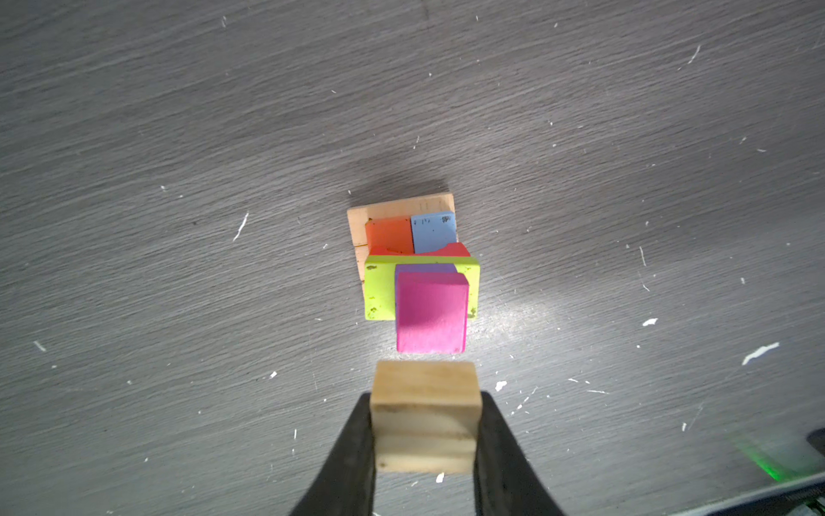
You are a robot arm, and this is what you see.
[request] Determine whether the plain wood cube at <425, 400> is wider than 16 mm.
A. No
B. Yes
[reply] B.
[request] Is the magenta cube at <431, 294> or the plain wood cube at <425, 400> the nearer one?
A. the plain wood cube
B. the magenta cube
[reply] A.
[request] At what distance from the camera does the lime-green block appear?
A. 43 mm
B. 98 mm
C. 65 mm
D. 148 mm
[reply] D.
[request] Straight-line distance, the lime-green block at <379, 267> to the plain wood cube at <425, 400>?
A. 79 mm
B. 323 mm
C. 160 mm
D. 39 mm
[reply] A.
